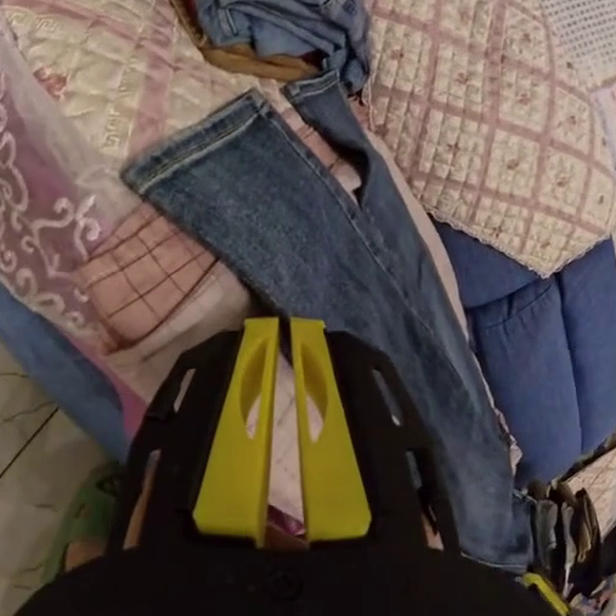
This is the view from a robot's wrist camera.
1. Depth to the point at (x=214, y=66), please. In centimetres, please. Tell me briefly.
Around 32.6 cm.
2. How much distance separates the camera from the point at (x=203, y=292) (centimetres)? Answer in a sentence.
It's about 21.0 cm away.
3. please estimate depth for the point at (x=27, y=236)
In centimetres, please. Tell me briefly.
16.8 cm, roughly.
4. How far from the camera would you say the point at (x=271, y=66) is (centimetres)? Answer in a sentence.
That's 41.9 cm.
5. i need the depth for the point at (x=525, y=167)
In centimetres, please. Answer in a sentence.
I'd estimate 72.6 cm.
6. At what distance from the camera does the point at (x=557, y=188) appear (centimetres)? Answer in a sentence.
It's roughly 74.6 cm from the lens.
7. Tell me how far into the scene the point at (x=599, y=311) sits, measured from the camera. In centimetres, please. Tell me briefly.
Looks like 95.2 cm.
